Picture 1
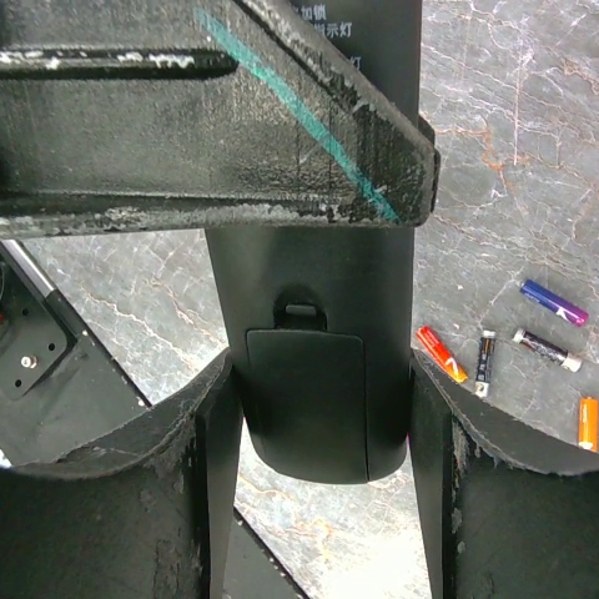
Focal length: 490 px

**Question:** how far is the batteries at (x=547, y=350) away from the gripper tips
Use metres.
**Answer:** 0.205 m.

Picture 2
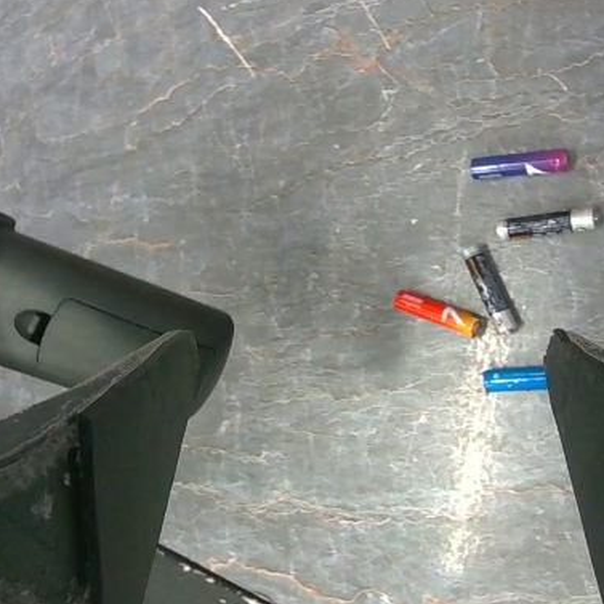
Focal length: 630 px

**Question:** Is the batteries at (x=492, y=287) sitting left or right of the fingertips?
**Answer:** Right.

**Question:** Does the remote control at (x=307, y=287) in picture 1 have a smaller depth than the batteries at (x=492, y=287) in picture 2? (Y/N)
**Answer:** Y.

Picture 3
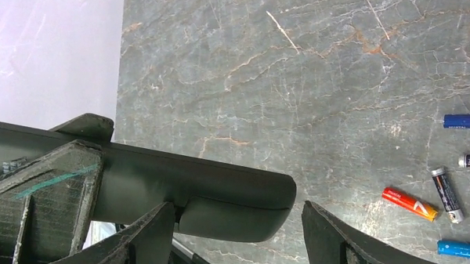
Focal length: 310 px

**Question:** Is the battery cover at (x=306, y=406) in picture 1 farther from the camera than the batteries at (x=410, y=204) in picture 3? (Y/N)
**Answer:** N.

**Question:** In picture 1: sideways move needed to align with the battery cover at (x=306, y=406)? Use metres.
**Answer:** Left: 0.004 m.

